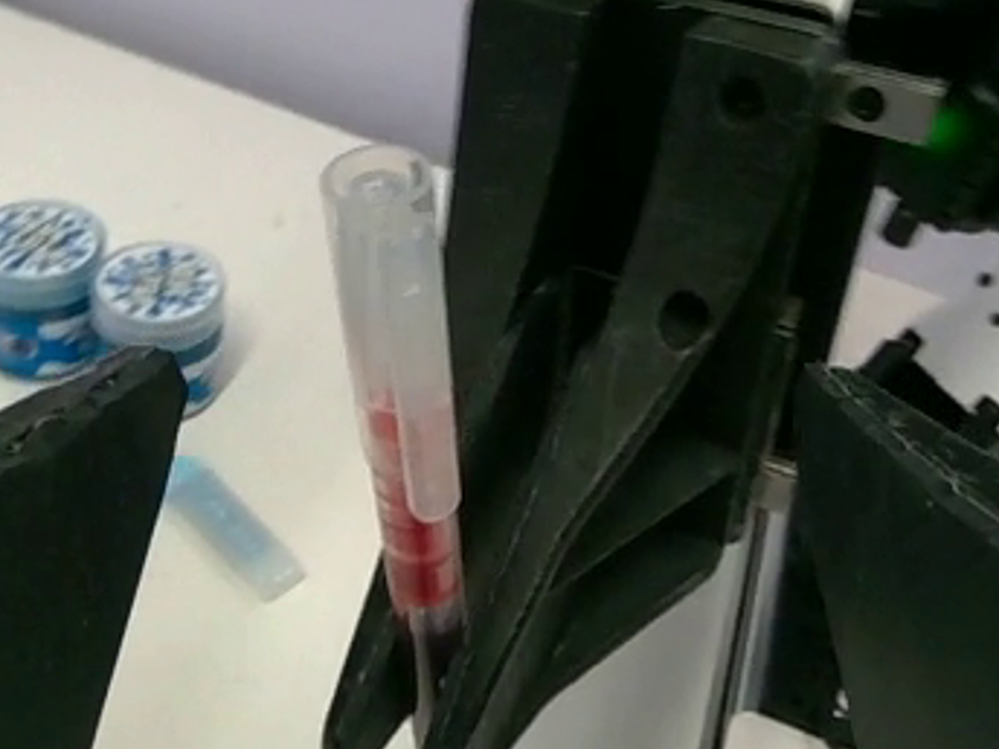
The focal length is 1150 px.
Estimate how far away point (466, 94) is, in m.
0.183
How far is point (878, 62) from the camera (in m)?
0.270
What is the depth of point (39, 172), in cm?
72.1
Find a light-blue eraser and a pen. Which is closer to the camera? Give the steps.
Light-blue eraser: at (198, 494), depth ≈ 54.1 cm
Pen: at (381, 187), depth ≈ 11.1 cm
Depths: 11.1 < 54.1
Closer to the camera: pen
